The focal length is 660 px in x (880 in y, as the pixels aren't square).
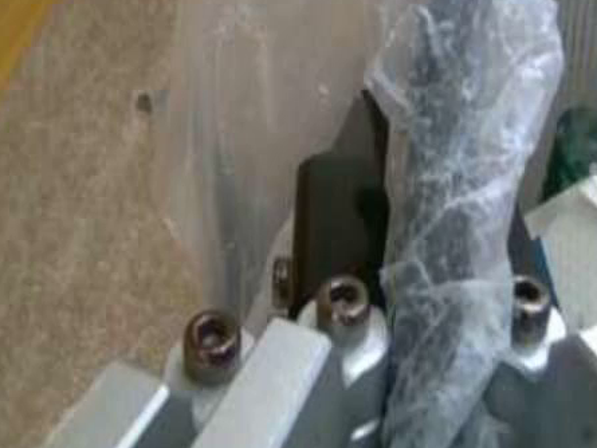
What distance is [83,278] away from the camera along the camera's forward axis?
440 millimetres

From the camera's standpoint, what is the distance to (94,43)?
1.654 ft

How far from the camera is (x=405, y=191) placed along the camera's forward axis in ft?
0.338

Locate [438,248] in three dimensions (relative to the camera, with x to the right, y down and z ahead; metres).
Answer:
(0.021, 0.003, 0.100)

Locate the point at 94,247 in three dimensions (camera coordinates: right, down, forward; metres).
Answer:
(-0.136, 0.011, 0.447)

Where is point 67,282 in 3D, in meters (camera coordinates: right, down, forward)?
(-0.151, 0.028, 0.440)

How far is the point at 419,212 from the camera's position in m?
0.101

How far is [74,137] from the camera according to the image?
0.477 meters

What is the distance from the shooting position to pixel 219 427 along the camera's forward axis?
79 millimetres

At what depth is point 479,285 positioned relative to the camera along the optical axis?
98 millimetres

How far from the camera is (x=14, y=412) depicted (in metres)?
0.413

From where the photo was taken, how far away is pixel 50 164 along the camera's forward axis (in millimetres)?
470
